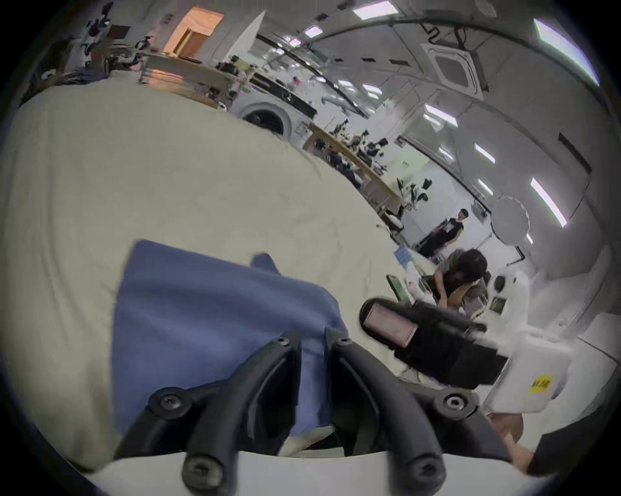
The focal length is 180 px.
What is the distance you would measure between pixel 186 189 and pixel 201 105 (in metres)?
0.712

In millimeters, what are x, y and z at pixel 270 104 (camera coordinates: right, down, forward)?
(-285, -1024, 1023)

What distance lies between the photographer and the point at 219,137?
42.8 centimetres

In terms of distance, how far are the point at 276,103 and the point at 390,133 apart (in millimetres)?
6466

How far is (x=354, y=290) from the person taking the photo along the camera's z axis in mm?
358

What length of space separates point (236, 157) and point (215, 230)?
0.278 m

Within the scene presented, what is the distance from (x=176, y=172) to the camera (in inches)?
9.36

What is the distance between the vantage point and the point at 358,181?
428.6 cm

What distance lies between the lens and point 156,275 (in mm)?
134

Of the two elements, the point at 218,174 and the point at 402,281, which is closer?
the point at 218,174

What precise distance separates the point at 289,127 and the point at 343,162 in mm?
3813

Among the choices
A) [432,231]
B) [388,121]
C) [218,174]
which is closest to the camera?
[218,174]

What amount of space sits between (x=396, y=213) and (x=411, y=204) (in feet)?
1.544

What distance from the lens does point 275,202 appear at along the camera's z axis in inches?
14.89

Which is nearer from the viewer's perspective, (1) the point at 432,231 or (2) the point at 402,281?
(2) the point at 402,281

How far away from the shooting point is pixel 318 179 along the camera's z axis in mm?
725

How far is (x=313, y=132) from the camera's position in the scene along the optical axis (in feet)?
4.341

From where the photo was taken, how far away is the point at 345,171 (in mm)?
4190

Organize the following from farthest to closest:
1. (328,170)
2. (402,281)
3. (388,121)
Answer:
(388,121) > (328,170) > (402,281)

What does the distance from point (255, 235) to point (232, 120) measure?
71.3 cm

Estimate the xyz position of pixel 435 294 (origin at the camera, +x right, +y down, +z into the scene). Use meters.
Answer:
(1.009, 0.376, 1.239)

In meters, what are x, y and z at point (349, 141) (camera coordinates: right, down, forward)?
(1.192, -3.297, 4.999)

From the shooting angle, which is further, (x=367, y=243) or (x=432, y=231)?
(x=432, y=231)
